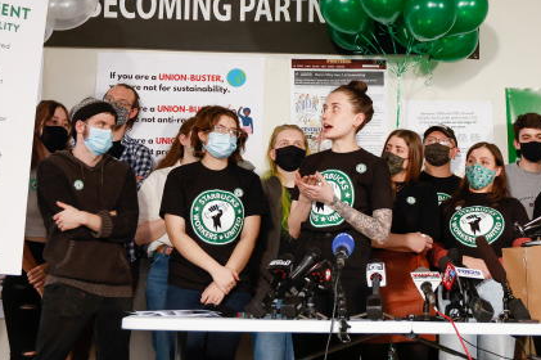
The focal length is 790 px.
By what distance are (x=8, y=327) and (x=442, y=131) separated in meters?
2.19

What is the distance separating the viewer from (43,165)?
3.04 meters

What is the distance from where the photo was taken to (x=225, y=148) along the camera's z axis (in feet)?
10.2

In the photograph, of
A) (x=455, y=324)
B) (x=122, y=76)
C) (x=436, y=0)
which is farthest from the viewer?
(x=122, y=76)

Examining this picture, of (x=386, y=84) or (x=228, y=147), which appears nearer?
(x=228, y=147)

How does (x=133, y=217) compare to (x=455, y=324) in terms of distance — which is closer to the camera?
(x=455, y=324)

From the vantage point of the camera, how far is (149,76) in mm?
4301

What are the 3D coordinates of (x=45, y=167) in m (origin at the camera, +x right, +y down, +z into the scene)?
(-0.83, -0.05, 3.04)

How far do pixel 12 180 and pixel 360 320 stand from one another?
4.51 feet

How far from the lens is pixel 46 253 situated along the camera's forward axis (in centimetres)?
302

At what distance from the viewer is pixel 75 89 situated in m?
4.31

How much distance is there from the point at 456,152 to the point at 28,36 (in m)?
2.15

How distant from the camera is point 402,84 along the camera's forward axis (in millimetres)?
4257

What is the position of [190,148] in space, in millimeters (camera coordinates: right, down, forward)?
(-351, -141, 3600)

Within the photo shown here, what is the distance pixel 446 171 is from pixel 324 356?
4.47 feet

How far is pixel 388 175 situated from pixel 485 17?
1.52 meters

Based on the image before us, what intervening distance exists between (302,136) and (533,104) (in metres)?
1.33

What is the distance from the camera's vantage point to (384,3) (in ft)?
12.1

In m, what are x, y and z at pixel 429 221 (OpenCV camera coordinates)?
(0.68, 0.18, 3.32)

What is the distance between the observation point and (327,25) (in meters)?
4.34

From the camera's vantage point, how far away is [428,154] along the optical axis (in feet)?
12.1

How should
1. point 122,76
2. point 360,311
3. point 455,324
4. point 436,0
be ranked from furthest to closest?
point 122,76, point 436,0, point 360,311, point 455,324
